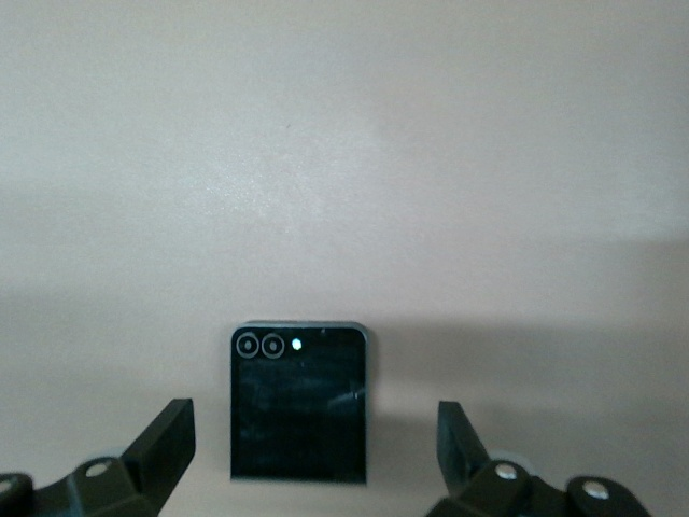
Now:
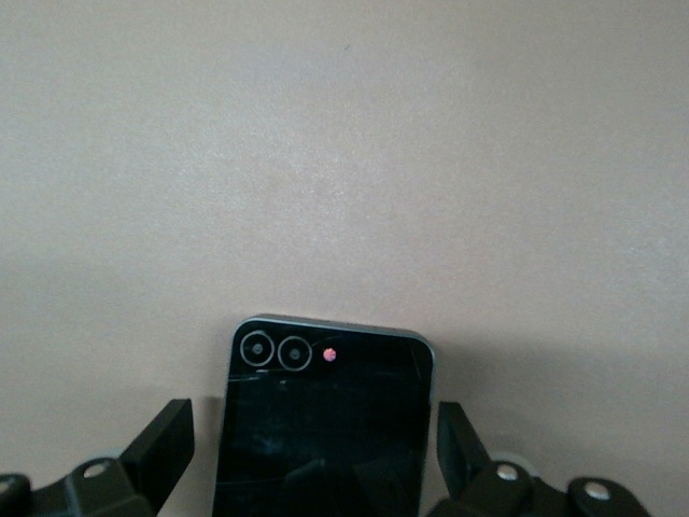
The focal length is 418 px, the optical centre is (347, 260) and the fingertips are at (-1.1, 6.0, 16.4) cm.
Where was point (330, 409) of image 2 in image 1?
[300, 381]
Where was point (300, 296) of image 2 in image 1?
[275, 306]
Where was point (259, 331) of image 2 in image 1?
[248, 333]
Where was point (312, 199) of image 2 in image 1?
[275, 237]
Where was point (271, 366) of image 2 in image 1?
[258, 356]
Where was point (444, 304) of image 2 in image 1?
[376, 300]
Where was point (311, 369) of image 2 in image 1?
[285, 355]
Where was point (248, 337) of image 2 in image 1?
[241, 338]
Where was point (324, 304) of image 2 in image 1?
[292, 309]
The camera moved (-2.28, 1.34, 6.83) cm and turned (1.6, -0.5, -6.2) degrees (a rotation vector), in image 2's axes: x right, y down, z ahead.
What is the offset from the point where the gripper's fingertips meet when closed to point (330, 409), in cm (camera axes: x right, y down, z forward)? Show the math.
Match in image 1: (300, 381)
Lens distortion: small
With the camera's turn undone = (300, 381) rotated by (-1.6, 0.5, 6.2) degrees = (290, 388)
Parallax in x = 290 − 330 = -40 px
Pixels from centre = 290 − 347 = -57 px
Depth = (focal length × move right − pixels from centre × move ahead) ÷ parallax = (418 × (-2.28) − (-57) × 6.83) ÷ (-40) = (-953.04 − (-389.31)) ÷ (-40) = -563.73 ÷ (-40) = 14.1 cm
Right of the camera = (x − centre x) × depth ÷ focal length = (330 − 347) × 14.1 ÷ 418 = -0.6 cm
Down from the camera = (y − centre y) × depth ÷ focal length = (409 − 260) × 14.1 ÷ 418 = 5.0 cm
From the fingertips = (right, down, depth) − fingertips = (-0.6, 5.0, 14.1) − (-1.1, 6.0, 16.4) = (0.5, -1.0, -2.3) cm
Between the fingers? maybe
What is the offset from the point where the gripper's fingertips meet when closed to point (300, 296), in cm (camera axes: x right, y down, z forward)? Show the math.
Match in image 1: (275, 306)
Lens distortion: small
With the camera's turn undone = (275, 306) rotated by (-1.6, 0.5, 6.2) degrees = (273, 310)
Parallax in x = 273 − 300 = -27 px
Pixels from centre = 273 − 347 = -74 px
Depth = (focal length × move right − pixels from centre × move ahead) ÷ parallax = (418 × (-2.28) − (-74) × 6.83) ÷ (-27) = (-953.04 − (-505.42)) ÷ (-27) = -447.62 ÷ (-27) = 16.6 cm
Right of the camera = (x − centre x) × depth ÷ focal length = (300 − 347) × 16.6 ÷ 418 = -1.9 cm
Down from the camera = (y − centre y) × depth ÷ focal length = (296 − 260) × 16.6 ÷ 418 = 1.4 cm
From the fingertips = (right, down, depth) − fingertips = (-1.9, 1.4, 16.6) − (-1.1, 6.0, 16.4) = (-0.8, -4.6, 0.2) cm
Between the fingers? no
